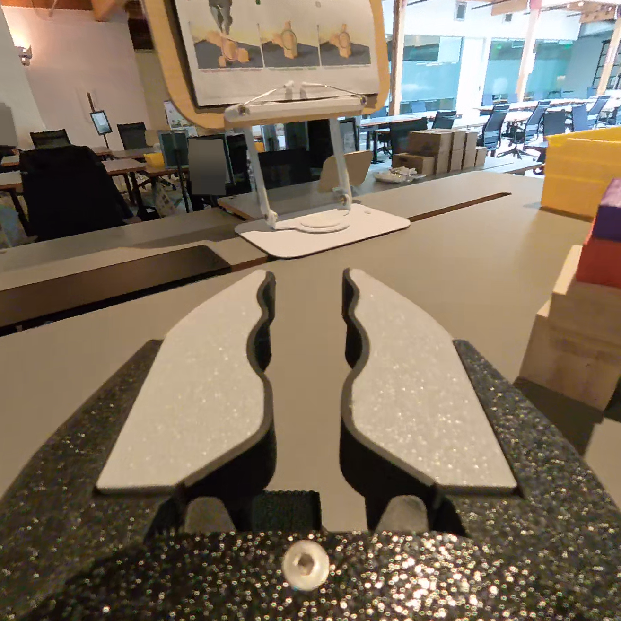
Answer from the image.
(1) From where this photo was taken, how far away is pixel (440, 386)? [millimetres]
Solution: About 83 millimetres.
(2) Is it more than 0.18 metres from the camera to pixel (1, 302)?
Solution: Yes.
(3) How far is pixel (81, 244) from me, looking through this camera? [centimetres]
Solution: The depth is 192 centimetres.
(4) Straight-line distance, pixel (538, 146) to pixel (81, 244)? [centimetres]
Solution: Roughly 410 centimetres.
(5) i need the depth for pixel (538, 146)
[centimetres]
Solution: The depth is 377 centimetres.
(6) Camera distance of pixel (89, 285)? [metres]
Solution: Roughly 0.42 metres from the viewpoint.
